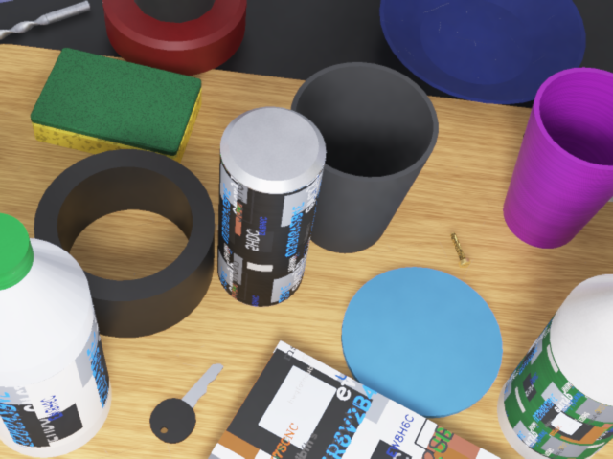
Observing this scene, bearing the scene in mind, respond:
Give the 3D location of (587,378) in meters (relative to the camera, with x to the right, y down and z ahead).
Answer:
(0.131, 0.070, 0.444)

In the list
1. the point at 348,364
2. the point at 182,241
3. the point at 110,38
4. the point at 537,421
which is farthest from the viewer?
the point at 110,38

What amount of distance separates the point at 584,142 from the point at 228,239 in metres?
0.239

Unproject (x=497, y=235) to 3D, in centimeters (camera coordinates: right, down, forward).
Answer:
(12.4, 0.4, 61.6)

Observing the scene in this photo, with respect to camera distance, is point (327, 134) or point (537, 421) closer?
point (537, 421)

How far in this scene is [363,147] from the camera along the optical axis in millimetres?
599

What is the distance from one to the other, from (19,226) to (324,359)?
0.227 metres

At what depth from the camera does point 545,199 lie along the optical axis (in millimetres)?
564

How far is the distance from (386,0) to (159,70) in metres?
0.175

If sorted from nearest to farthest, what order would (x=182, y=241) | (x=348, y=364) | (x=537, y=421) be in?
(x=537, y=421), (x=348, y=364), (x=182, y=241)

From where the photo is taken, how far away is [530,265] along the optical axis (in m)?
0.607

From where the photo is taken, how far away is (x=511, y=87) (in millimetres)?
670

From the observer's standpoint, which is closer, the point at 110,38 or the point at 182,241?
the point at 182,241

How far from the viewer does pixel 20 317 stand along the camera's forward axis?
402 millimetres

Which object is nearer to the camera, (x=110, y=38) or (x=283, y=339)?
(x=283, y=339)

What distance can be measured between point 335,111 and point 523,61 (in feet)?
0.623

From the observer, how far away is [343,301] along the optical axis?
1.906ft

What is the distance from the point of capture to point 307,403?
1.735 ft

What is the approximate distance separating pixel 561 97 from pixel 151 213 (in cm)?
26.2

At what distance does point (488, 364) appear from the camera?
0.564 m

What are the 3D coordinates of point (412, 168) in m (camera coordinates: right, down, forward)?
(0.057, -0.033, 0.514)

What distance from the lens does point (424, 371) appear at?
55.8cm
